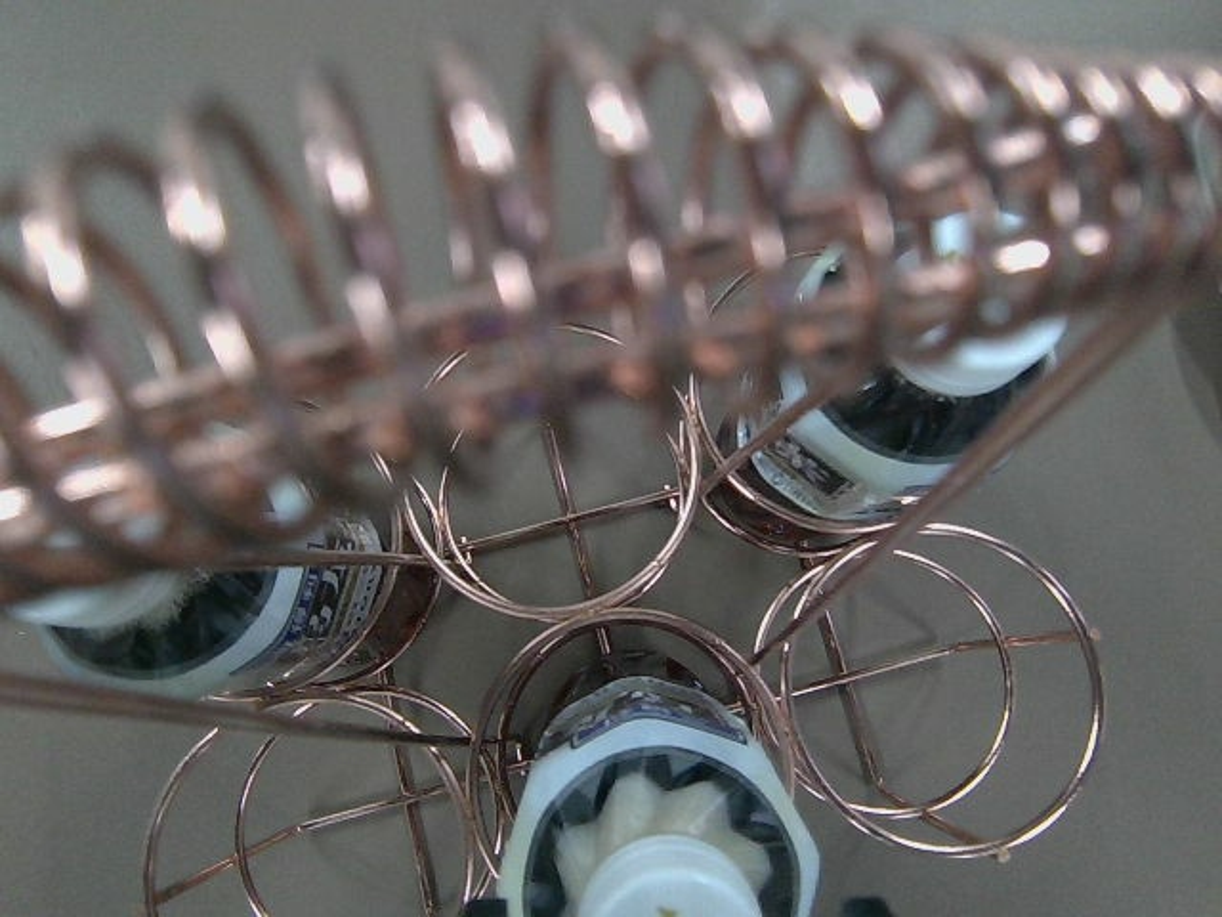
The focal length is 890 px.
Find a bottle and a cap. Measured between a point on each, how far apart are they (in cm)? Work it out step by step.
Bottle: pixel (655, 810), depth: about 18.2 cm
Cap: pixel (663, 874), depth: about 15.5 cm
Offset across the image: about 0.0 cm
Depth offset = 18.2 - 15.5 = 2.7 cm
Distance = sqrt(offset across the image^2 + depth offset^2) = sqrt(0.0^2 + 2.7^2) = 2.7 cm
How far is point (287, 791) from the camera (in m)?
0.342
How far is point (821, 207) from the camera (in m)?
0.163
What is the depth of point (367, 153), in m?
0.399
